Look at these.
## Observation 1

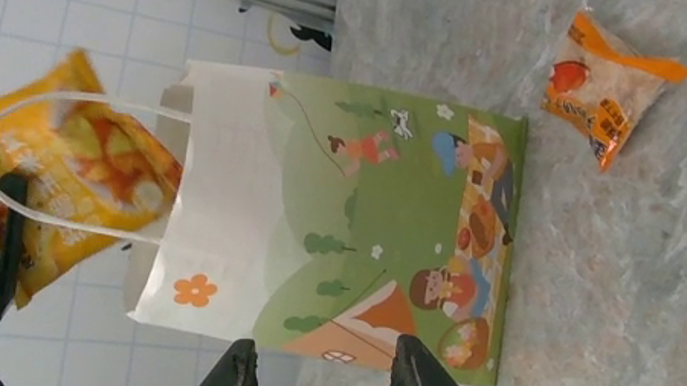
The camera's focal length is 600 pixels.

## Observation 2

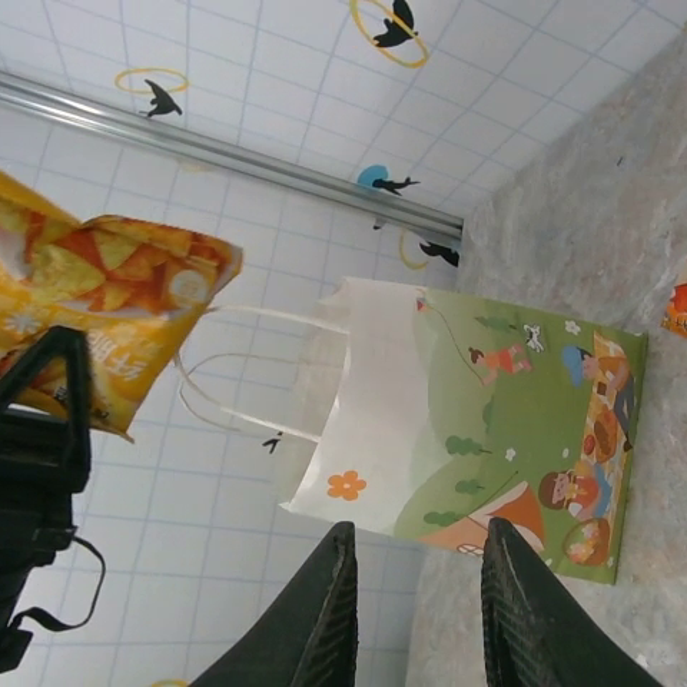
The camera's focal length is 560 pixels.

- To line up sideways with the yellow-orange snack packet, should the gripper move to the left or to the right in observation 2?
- left
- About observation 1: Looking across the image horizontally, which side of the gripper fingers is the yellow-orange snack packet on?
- right
